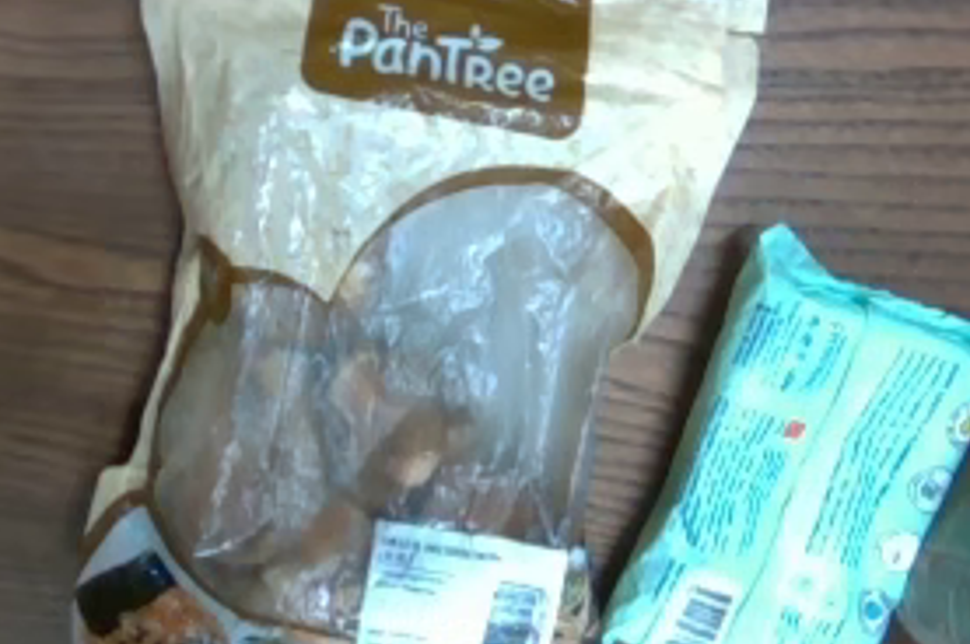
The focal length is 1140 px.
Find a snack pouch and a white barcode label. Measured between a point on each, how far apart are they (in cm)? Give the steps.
Snack pouch: pixel (456, 71), depth ≈ 27.7 cm
White barcode label: pixel (463, 593), depth ≈ 28.6 cm
Difference in the image plane ≈ 12.9 cm
Depth difference = 28.6 − 27.7 = 0.9 cm
Total distance = √(difference in the image plane² + depth difference²) = √(12.9² + 0.9²) = 12.9 cm
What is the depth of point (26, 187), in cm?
30.6
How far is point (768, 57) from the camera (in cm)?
30.9
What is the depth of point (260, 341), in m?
0.279
